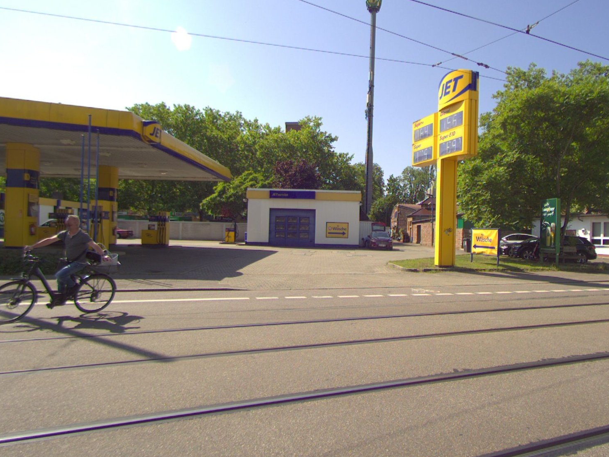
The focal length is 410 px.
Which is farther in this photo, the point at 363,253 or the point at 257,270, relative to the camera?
the point at 363,253

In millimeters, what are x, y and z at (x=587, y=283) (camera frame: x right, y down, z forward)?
(9232, 1740, 12776)

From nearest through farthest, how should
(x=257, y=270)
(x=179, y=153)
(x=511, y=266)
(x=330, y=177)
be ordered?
(x=257, y=270) < (x=511, y=266) < (x=179, y=153) < (x=330, y=177)

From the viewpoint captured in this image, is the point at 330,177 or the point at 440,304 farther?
the point at 330,177

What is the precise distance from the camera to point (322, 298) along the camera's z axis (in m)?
8.91

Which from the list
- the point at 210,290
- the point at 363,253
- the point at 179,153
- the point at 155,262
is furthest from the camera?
the point at 363,253

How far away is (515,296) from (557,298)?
40.2 inches

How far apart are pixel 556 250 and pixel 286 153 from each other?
37.9 metres

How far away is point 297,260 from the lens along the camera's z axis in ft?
62.9

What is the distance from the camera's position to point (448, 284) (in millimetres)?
12337

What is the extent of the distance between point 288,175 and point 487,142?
2700 centimetres

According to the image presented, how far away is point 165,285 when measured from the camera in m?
10.8

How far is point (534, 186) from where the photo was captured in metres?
21.5

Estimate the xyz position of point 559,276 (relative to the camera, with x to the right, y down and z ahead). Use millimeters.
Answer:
(9705, 1764, 14964)

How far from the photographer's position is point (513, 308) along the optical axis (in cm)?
811

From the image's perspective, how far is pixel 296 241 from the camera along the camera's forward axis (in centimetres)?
3350

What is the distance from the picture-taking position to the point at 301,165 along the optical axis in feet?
154

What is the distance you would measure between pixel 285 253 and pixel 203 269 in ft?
30.2

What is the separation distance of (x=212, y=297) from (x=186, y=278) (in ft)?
11.8

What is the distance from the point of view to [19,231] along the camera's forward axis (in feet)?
60.9

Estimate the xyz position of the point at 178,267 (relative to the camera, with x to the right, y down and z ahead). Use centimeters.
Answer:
(-450, 133, 1476)

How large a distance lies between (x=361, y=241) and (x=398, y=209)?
119ft

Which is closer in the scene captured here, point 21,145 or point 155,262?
point 155,262
